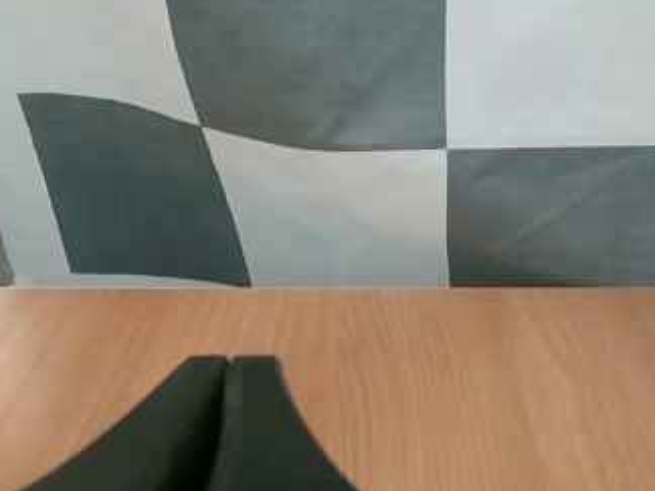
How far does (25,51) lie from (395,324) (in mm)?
268

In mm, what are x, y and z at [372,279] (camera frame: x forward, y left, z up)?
(483, -28, -21)

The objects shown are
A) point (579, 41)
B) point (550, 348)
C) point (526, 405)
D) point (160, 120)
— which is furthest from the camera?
point (160, 120)

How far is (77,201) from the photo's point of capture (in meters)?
0.502

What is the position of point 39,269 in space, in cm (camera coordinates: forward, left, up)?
(53.2, 19.6, -1.6)

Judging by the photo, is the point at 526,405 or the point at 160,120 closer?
the point at 526,405

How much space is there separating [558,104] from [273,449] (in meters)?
0.389

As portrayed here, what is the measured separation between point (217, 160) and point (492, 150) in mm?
161

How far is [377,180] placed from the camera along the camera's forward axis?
459mm

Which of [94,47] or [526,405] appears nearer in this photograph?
[526,405]

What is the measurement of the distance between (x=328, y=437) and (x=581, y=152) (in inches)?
8.73

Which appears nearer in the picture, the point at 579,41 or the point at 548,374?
the point at 548,374

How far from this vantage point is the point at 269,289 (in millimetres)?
468

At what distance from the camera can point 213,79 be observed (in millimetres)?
450

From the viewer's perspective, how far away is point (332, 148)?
0.456m

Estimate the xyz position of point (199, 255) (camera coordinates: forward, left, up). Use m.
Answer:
(0.502, 0.082, -0.006)

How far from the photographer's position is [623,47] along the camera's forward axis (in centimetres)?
43.4

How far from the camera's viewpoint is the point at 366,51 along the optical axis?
0.439 metres

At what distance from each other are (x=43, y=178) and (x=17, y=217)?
0.038 m

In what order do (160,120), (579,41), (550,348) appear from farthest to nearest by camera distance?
(160,120), (579,41), (550,348)

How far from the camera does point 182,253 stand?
0.504 metres

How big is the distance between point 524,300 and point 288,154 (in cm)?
16.0

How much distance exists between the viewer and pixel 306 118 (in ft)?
1.483
